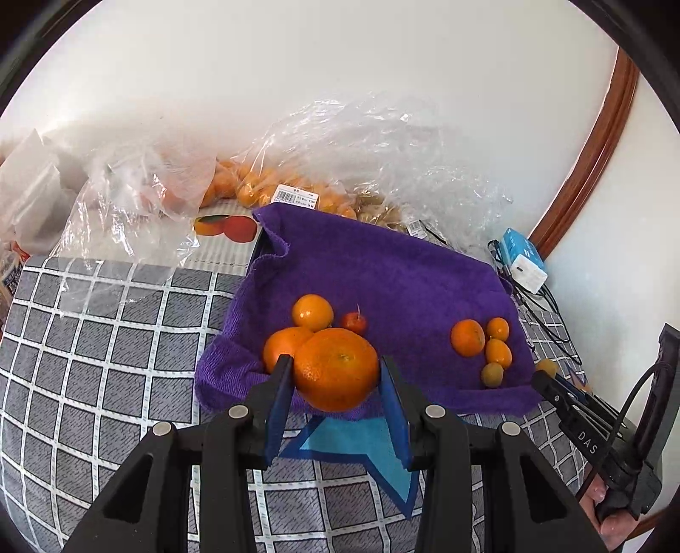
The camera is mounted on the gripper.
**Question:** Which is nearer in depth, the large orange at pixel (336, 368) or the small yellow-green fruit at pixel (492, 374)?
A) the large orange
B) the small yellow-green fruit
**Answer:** A) the large orange

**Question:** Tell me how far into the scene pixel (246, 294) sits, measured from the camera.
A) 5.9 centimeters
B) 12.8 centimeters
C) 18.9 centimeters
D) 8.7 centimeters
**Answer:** C) 18.9 centimeters

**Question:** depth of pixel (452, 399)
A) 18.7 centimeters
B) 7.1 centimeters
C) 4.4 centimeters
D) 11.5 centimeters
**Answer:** A) 18.7 centimeters

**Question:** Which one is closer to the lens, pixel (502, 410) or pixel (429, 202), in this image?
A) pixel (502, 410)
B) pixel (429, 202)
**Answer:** A) pixel (502, 410)

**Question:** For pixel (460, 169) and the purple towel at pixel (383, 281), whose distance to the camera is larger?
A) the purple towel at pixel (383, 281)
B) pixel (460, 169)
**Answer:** B) pixel (460, 169)

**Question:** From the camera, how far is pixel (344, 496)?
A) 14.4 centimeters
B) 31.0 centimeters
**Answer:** A) 14.4 centimeters

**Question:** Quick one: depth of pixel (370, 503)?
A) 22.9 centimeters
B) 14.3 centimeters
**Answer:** B) 14.3 centimeters

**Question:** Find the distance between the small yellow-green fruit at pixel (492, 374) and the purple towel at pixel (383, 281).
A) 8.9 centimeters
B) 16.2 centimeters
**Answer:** B) 16.2 centimeters

